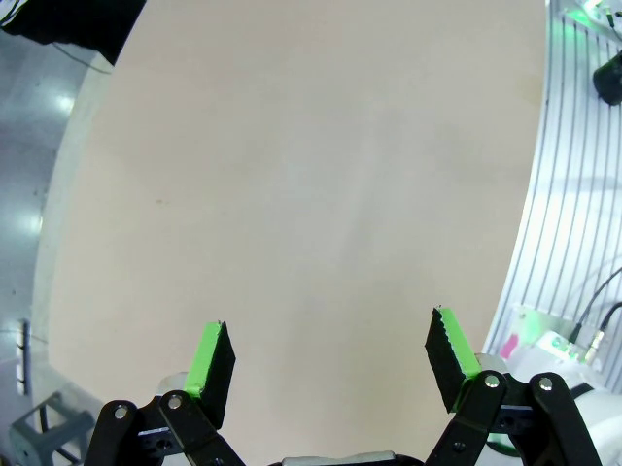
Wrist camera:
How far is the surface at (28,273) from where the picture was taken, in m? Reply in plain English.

From the viewpoint of this photo, the surface at (28,273) is 1.538 m away.

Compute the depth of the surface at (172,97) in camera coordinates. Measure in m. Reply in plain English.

The estimated depth of the surface at (172,97) from the camera is 0.430 m.

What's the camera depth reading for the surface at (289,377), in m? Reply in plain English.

The estimated depth of the surface at (289,377) from the camera is 0.402 m.

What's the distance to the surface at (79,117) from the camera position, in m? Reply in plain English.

From the lens, the surface at (79,117) is about 1.470 m away.

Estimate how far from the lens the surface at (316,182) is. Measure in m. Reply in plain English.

The estimated depth of the surface at (316,182) from the camera is 0.401 m.

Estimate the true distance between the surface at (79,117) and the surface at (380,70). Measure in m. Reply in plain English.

Measured in 3D, the distance from the surface at (79,117) to the surface at (380,70) is 1.723 m.

